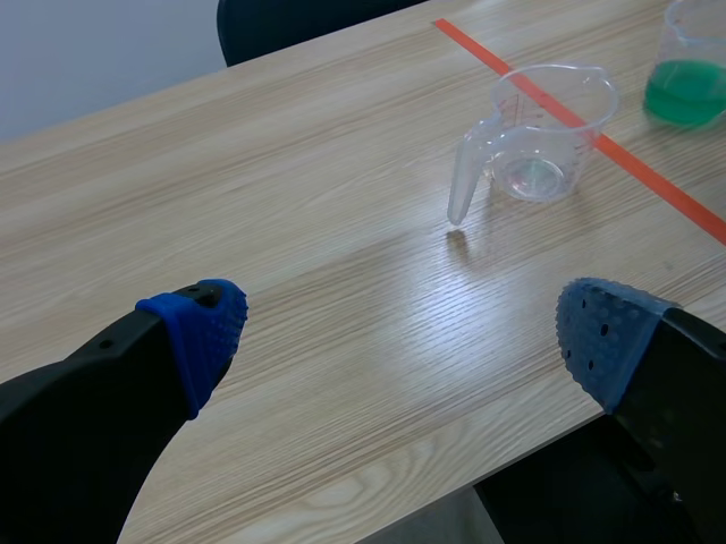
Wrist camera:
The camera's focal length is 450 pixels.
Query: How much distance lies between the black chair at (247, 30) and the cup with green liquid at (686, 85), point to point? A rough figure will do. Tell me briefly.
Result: 21 inches
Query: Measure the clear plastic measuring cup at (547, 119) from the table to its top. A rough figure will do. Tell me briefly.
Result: It's 3 inches tall.
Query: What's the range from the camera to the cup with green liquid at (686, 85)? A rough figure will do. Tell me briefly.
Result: It's roughly 16 inches from the lens.
